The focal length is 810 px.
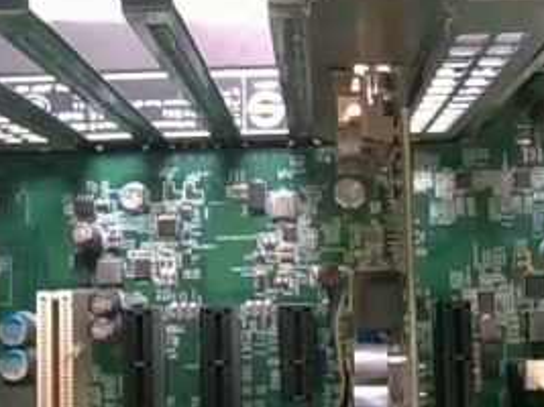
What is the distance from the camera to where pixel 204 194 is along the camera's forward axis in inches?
8.69

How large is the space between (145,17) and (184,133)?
0.09 metres

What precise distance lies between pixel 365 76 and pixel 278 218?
7.4 cm

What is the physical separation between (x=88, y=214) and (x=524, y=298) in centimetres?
12.0

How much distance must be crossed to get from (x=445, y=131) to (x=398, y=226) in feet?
0.09

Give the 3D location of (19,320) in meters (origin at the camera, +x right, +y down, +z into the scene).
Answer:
(-0.066, 0.031, 0.213)

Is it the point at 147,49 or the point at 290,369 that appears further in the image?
the point at 290,369

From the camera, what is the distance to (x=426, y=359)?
211mm

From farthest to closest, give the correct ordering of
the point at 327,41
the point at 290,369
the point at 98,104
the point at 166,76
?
the point at 290,369 > the point at 98,104 > the point at 166,76 > the point at 327,41

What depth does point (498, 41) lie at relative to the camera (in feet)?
0.42

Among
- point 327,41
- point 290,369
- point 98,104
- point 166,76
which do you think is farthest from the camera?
point 290,369

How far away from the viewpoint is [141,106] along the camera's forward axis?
0.586ft

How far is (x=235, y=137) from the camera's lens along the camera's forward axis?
21.3cm

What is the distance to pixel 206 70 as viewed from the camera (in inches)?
5.87

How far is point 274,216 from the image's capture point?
21.9 centimetres

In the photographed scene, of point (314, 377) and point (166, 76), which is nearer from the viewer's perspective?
point (166, 76)

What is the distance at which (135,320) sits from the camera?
213mm

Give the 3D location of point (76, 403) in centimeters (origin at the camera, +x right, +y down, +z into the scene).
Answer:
(-5.0, 5.2, 20.7)

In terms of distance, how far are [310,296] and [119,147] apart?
0.07m

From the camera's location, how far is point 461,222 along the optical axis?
0.708 ft

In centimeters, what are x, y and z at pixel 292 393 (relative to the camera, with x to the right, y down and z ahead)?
(0.5, 5.0, 20.8)

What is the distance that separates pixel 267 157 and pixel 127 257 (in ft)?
0.15

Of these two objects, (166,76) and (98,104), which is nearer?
(166,76)
